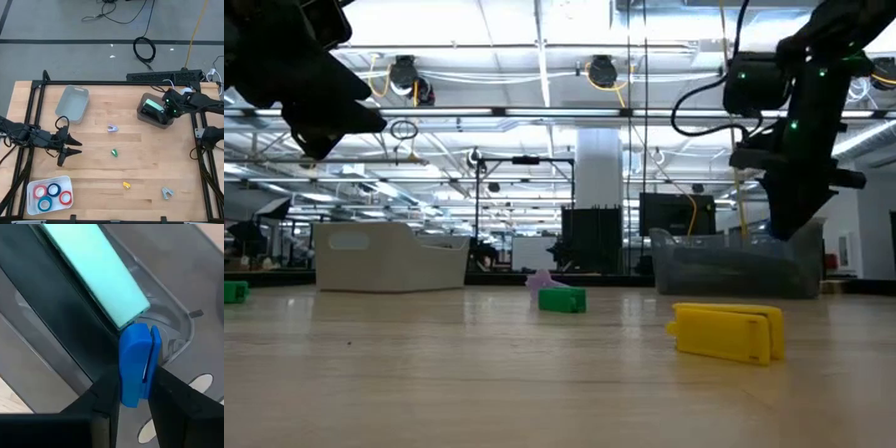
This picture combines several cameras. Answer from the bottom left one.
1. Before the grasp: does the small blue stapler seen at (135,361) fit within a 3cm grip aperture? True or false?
True.
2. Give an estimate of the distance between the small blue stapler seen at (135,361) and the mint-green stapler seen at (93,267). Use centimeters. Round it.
6cm.
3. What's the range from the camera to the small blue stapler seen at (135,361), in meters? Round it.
0.08m.
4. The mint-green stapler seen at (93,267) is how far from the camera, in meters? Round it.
0.12m.
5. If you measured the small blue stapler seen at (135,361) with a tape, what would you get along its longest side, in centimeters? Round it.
4cm.
